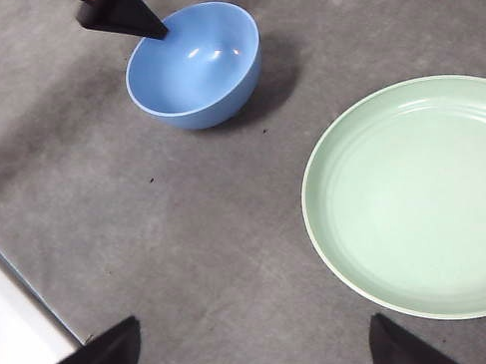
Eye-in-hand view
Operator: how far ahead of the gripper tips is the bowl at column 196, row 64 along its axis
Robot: Something like 0.404 meters.
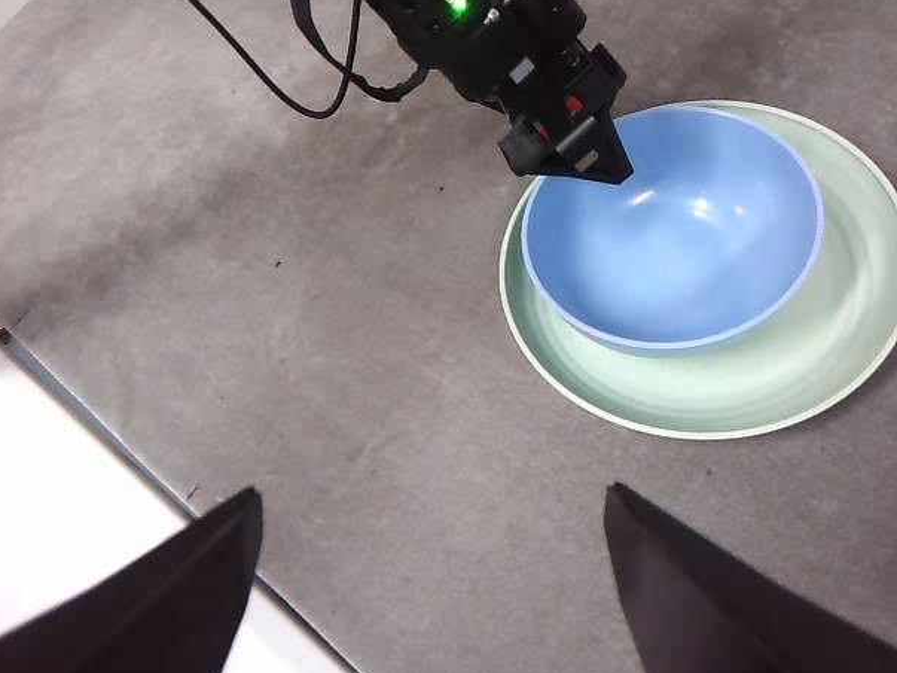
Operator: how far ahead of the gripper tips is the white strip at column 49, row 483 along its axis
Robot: Something like 0.264 meters.
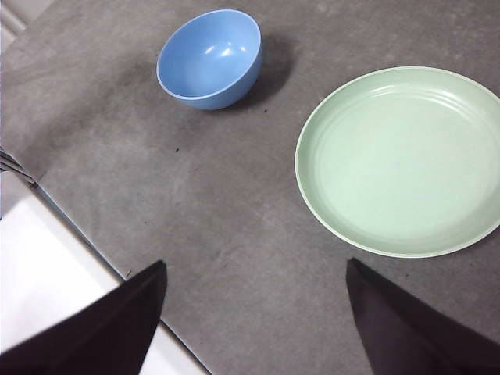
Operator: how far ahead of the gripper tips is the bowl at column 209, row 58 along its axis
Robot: Something like 0.405 meters.
